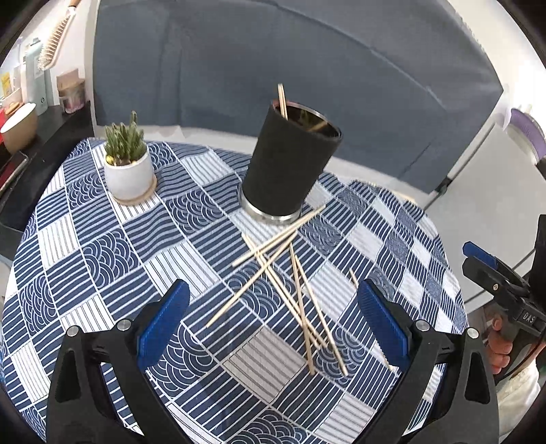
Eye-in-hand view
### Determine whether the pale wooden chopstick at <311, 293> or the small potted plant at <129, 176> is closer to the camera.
Going with the small potted plant.

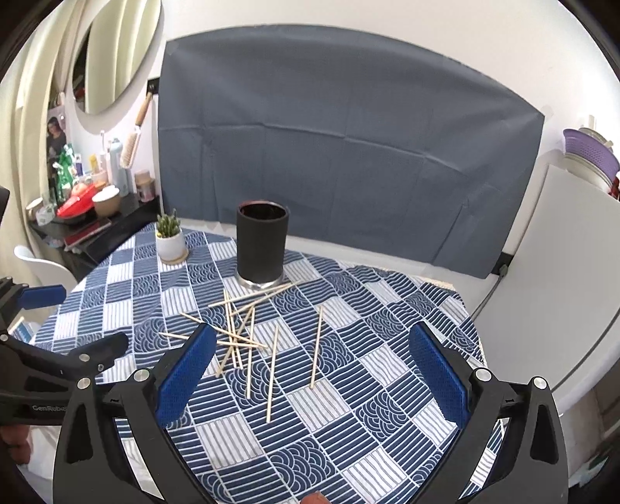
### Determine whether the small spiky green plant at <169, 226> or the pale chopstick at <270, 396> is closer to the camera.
Going with the pale chopstick.

